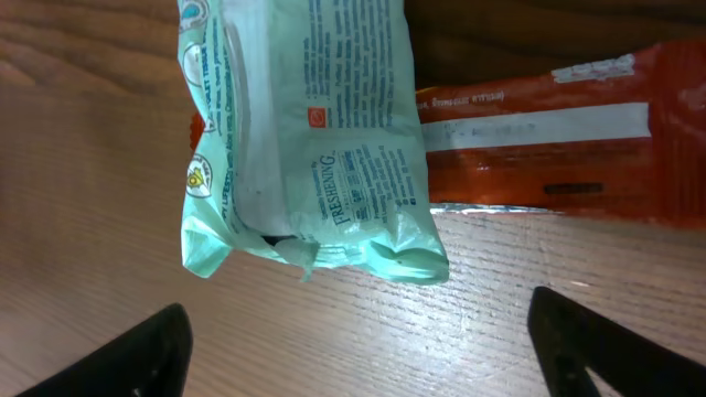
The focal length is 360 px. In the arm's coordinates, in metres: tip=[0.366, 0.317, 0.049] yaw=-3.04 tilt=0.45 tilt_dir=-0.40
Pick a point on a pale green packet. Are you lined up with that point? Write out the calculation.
Pale green packet: pixel (307, 172)
Where the gripper would land: (404, 254)
Offset right in the picture ≈ -0.011 m
Offset up in the picture ≈ 0.041 m
Picture right, in the arm's axes = (cos(yaw), sin(yaw)) = (cos(-3.04), sin(-3.04)) = (-0.995, -0.101)
Picture up, in the arm's axes = (-sin(yaw), cos(yaw)) = (0.101, -0.995)
Move = offset right × picture right + offset up × picture up = -0.011 × (-0.995, -0.101) + 0.041 × (0.101, -0.995) = (0.015, -0.040) m
New position = tip + move = (0.366, 0.317) + (0.015, -0.040) = (0.381, 0.277) m
Distance to move = √(0.015² + (-0.040)²) = 0.043 m
Lined up (within 0.02 m)? 0.043 ≥ 0.02, so no
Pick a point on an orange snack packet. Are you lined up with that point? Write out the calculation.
Orange snack packet: pixel (575, 141)
Where the gripper would land: (404, 254)
Offset right in the picture ≈ 0.052 m
Offset up in the picture ≈ 0.049 m
Picture right, in the arm's axes = (cos(yaw), sin(yaw)) = (cos(-3.04), sin(-3.04)) = (-0.995, -0.101)
Picture up, in the arm's axes = (-sin(yaw), cos(yaw)) = (0.101, -0.995)
Move = offset right × picture right + offset up × picture up = 0.052 × (-0.995, -0.101) + 0.049 × (0.101, -0.995) = (-0.047, -0.054) m
New position = tip + move = (0.366, 0.317) + (-0.047, -0.054) = (0.319, 0.263) m
Distance to move = √((-0.047)² + (-0.054)²) = 0.072 m
Lined up (within 0.02 m)? 0.072 ≥ 0.02, so no
